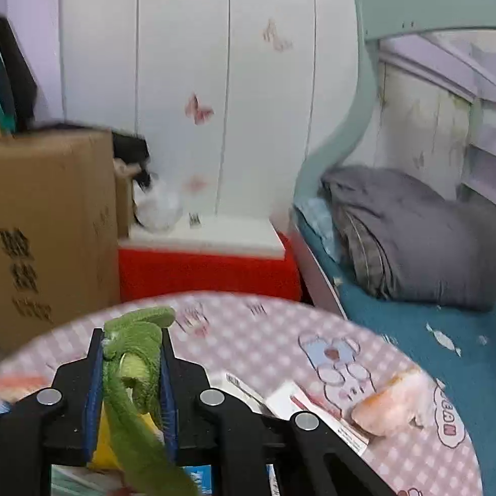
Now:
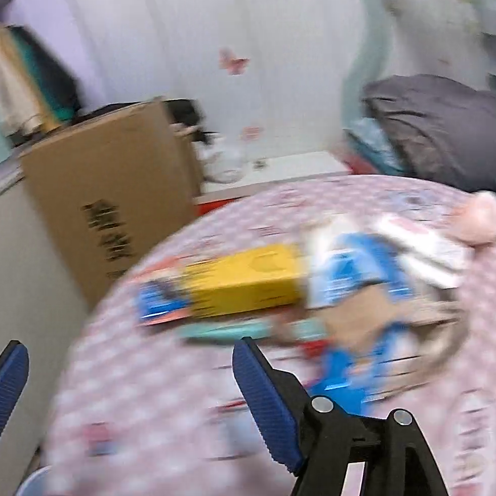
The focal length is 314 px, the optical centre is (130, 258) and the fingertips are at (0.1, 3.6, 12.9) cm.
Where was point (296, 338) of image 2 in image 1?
out of view
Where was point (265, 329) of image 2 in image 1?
[100, 495]
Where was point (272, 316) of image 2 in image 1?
[111, 483]
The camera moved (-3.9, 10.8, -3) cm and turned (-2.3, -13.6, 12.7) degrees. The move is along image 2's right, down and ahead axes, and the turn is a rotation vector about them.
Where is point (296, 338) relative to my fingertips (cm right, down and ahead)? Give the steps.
Same point in image 1: out of view, so can't triangulate
Depth ≈ 19.2 cm
Right of the camera ≈ 11.6 cm
Down from the camera ≈ 5.6 cm
Offset = (right, down, depth) − fingertips = (11.6, 5.6, 19.2) − (0.1, 3.6, 12.9) = (11.5, 2.0, 6.3) cm
Would the fingertips close on that exact spot? no
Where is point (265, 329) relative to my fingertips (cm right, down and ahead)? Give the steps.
Same point in image 1: (100, 495)
Lens distortion: too large to triangulate
Depth ≈ 20.9 cm
Right of the camera ≈ 9.8 cm
Down from the camera ≈ 5.2 cm
Offset = (right, down, depth) − fingertips = (9.8, 5.2, 20.9) − (0.1, 3.6, 12.9) = (9.7, 1.6, 8.0) cm
Would the fingertips close on that exact spot? no
